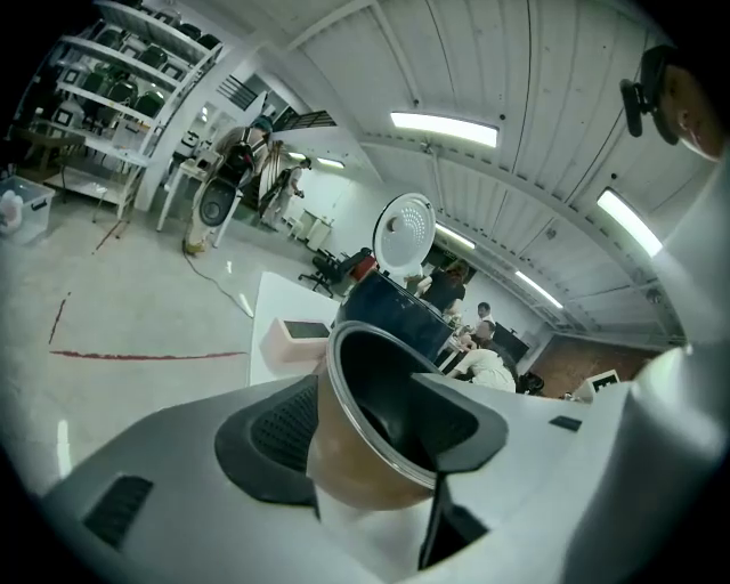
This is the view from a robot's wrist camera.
How far is the dark blue rice cooker near (x=392, y=315) from me, looking through this camera? In metres, please. Roughly is fine. Answer: 0.3
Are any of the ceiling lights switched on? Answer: Yes, several long ceiling lights are glowing.
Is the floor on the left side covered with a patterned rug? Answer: No, it is a bare, pale floor with some red lines on it.
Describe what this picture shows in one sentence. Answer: A wide, fisheye view of a bright workshop-like room shows a gripper holding a round metal-rimmed pot near an open dark blue cooker, with several people in the background.
